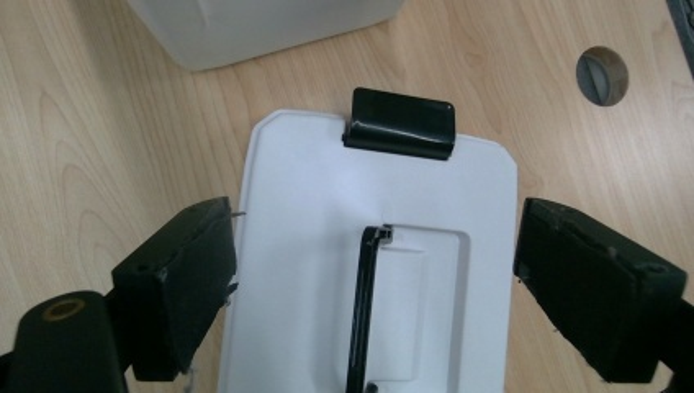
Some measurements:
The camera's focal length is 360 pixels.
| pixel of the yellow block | Not found |
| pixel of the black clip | 400,123 |
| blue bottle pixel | No blue bottle visible |
